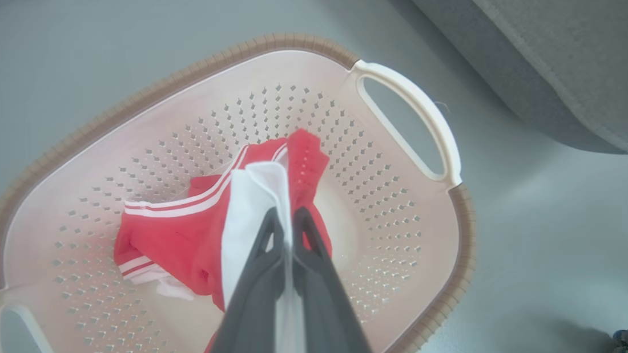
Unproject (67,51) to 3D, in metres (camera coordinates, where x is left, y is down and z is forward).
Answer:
(0.280, -0.145, 0.297)

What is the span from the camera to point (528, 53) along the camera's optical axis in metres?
0.271

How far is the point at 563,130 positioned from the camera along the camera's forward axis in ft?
0.964

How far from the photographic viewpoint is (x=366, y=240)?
25.6 cm

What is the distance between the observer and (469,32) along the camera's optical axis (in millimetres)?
303

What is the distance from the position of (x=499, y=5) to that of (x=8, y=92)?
517 mm

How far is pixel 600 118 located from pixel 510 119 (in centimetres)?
9.2

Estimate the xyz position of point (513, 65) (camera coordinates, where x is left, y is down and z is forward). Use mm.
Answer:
(-197, -109, 287)

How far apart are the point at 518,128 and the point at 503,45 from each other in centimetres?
11.3

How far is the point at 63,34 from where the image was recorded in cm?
30.1

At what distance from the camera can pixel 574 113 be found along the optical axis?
274mm

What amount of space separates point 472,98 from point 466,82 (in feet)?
0.071

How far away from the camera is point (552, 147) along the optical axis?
0.349 metres

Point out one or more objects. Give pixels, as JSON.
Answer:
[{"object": "cream basket", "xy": [413, 96]}]

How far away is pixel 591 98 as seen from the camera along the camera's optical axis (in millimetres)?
257
